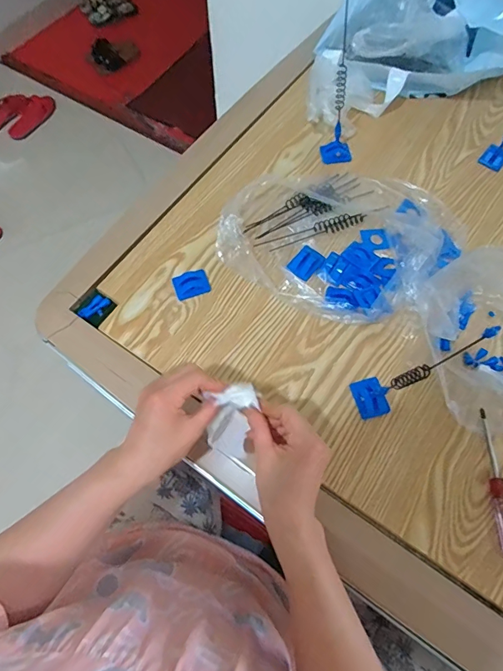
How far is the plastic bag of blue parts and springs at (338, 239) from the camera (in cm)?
54.4
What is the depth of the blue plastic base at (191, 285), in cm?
53.8
